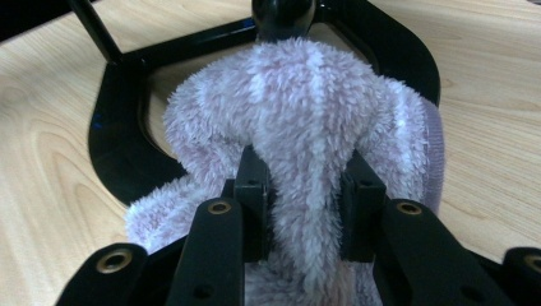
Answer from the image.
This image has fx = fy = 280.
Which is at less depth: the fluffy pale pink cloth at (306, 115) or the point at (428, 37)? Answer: the fluffy pale pink cloth at (306, 115)
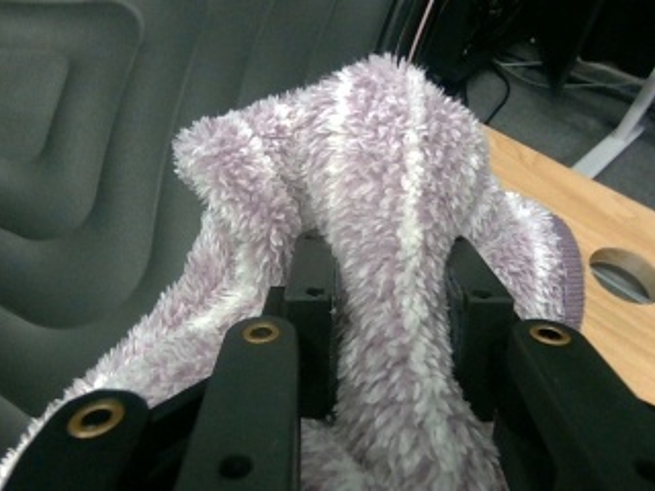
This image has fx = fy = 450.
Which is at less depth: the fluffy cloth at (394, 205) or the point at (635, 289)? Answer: the fluffy cloth at (394, 205)
